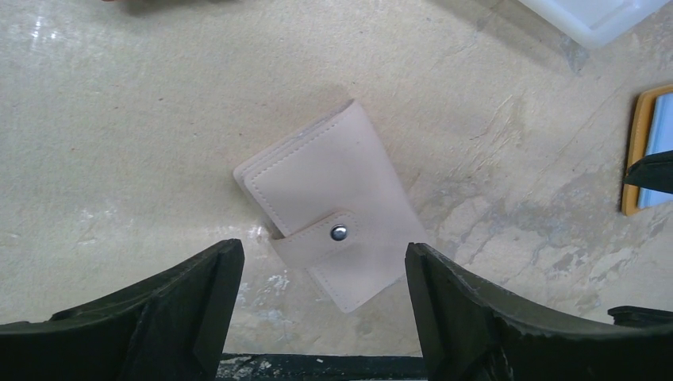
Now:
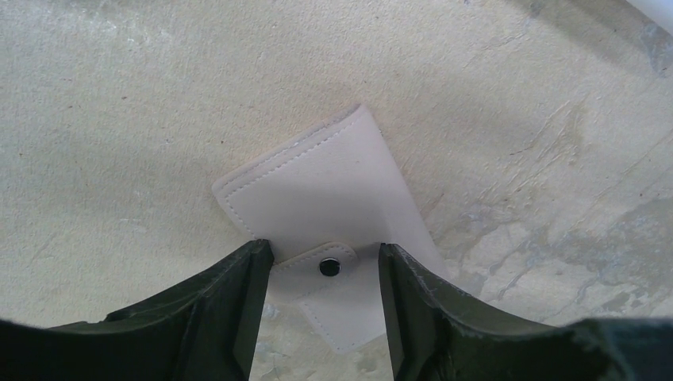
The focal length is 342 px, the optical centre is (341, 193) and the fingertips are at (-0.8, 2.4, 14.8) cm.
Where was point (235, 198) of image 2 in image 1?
[260, 180]
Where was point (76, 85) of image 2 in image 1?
[122, 89]
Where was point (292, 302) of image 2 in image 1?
[303, 268]
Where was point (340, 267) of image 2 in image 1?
[347, 232]
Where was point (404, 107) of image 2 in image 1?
[385, 102]
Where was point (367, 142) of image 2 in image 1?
[359, 129]
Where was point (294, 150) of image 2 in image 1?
[302, 138]
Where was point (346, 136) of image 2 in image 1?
[344, 126]
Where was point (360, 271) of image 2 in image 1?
[364, 235]
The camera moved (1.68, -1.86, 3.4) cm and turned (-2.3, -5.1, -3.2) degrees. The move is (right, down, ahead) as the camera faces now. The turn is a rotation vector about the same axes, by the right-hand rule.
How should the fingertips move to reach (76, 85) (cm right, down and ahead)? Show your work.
Match in image 1: (122, 89)
Lens distortion: small
Without the rotation = (122, 89) rotated by (2.3, 5.1, 3.2) degrees = (166, 69)
Shift in x = 166 - 76 = 90 px
Pixels from centre = 166 - 341 = -175 px
Depth = (focal length * move right - pixels from centre * move ahead) / shift = (342 * 1.68 - (-175) * 3.4) / 90 = (574.56 - (-595)) / 90 = 1169.56 / 90 = 13.0 cm
Right of the camera: about -10.2 cm
Down from the camera: about -4.2 cm
Offset = (right, down, depth) - fingertips = (-10.2, -4.2, 13.0) - (-0.8, 2.4, 14.8) = (-9.4, -6.6, -1.8) cm
Between the fingers? no
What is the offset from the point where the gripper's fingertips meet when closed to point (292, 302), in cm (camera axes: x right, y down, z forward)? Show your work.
Match in image 1: (303, 268)
Lens distortion: small
Without the rotation = (303, 268) rotated by (2.3, 5.1, 3.2) degrees = (330, 252)
Shift in y = 252 - 302 = -50 px
Pixels from centre = 252 - 193 = 59 px
Depth = (focal length * move down - pixels from centre * move ahead) / shift = (342 * (-1.86) - 59 * 3.4) / (-50) = (-636.12 - 200.6) / (-50) = -836.72 / (-50) = 16.7 cm
Right of the camera = (x - centre x) * depth / focal length = (292 - 341) * 16.7 / 342 = -2.4 cm
Down from the camera = (y - centre y) * depth / focal length = (302 - 193) * 16.7 / 342 = 5.3 cm
Offset = (right, down, depth) - fingertips = (-2.4, 5.3, 16.7) - (-0.8, 2.4, 14.8) = (-1.6, 2.9, 1.9) cm
Between the fingers? no
